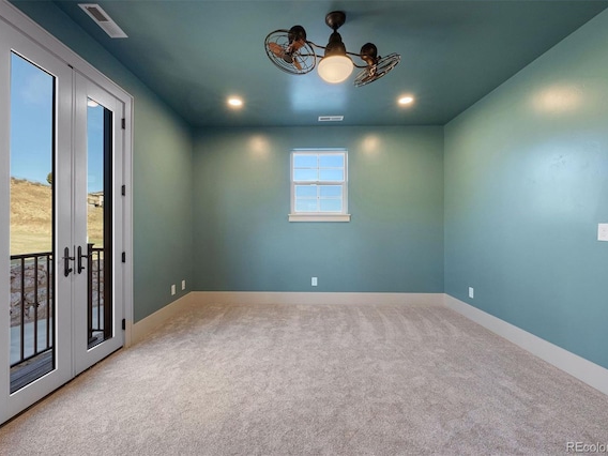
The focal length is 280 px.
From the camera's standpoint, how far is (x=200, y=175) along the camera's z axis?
4387mm

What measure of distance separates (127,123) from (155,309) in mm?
2121

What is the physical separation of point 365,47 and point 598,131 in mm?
1878

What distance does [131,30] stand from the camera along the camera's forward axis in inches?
85.3

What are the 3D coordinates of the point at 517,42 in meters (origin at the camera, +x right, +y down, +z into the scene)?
(1.81, -1.58, 2.43)

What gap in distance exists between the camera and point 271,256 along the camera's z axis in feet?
14.4

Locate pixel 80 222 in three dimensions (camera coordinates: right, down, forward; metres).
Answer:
(-1.81, -0.05, 2.16)

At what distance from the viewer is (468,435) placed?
1.65 metres

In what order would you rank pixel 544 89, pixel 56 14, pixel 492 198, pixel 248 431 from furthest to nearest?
pixel 492 198
pixel 544 89
pixel 56 14
pixel 248 431

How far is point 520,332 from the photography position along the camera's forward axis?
2.90m

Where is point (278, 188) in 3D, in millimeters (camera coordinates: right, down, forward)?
(-414, -624, 4397)

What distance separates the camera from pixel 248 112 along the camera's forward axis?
3.80 metres

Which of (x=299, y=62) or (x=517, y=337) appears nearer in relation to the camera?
(x=299, y=62)

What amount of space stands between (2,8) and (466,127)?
460 centimetres

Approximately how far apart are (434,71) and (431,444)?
10.3 ft

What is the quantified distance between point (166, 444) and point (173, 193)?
9.84 feet

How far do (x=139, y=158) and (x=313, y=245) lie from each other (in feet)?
8.63

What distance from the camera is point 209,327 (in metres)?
3.30

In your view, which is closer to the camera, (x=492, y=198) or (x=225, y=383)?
(x=225, y=383)

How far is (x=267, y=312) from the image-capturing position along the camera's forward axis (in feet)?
12.8

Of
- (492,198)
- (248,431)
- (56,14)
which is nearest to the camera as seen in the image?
(248,431)

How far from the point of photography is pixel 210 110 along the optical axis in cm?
371

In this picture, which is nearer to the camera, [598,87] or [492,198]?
[598,87]
